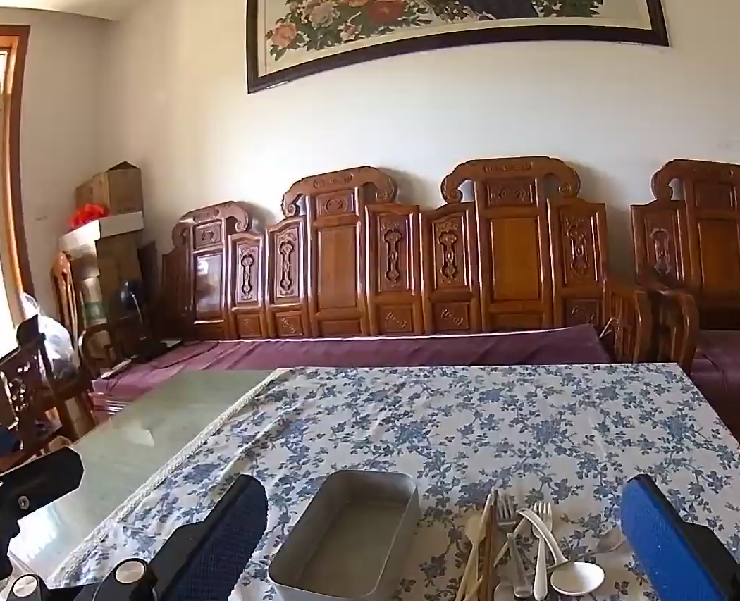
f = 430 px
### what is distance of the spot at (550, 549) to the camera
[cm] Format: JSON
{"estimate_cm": 38.3}

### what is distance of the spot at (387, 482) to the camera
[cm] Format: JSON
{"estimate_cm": 52.6}

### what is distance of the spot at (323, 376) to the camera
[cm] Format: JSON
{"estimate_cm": 103.6}

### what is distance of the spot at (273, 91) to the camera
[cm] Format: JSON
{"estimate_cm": 183.9}

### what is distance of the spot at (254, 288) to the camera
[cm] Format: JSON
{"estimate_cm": 195.6}

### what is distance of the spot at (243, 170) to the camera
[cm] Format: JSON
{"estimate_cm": 197.0}

